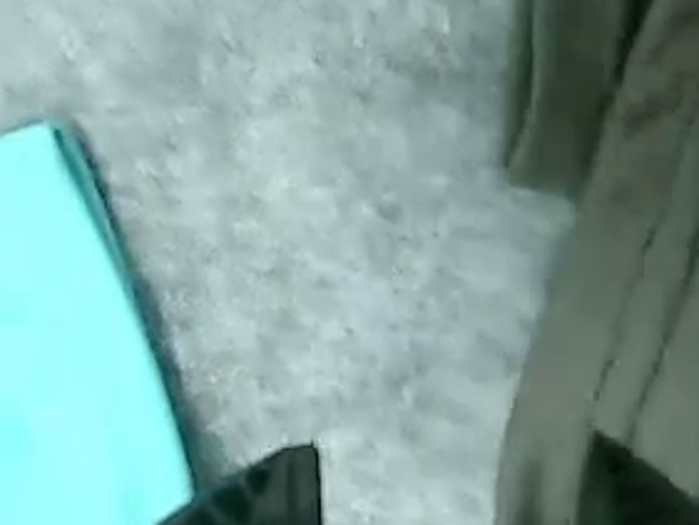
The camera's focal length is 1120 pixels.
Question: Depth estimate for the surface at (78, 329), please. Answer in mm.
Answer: 191

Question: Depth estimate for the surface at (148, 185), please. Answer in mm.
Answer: 191

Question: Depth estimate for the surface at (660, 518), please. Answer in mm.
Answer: 112

